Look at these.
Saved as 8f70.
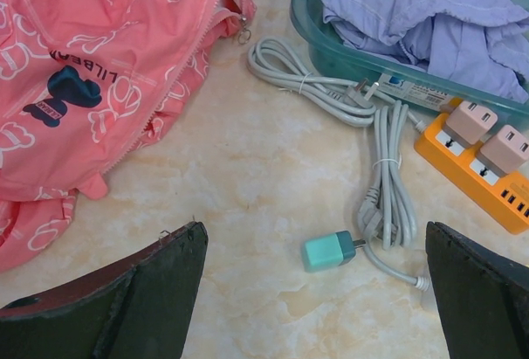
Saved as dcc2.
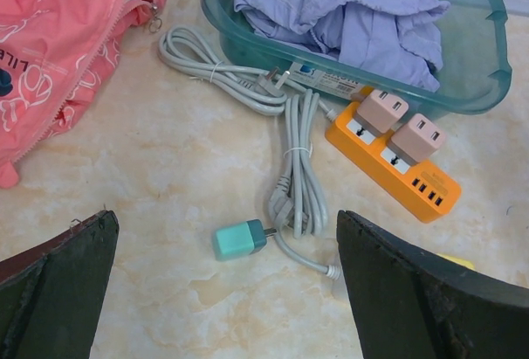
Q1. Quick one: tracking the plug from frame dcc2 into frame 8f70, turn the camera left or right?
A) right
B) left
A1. A) right

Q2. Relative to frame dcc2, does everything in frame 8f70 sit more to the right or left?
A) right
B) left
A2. A) right

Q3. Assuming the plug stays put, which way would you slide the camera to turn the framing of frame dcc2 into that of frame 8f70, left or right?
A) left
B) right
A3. A) left

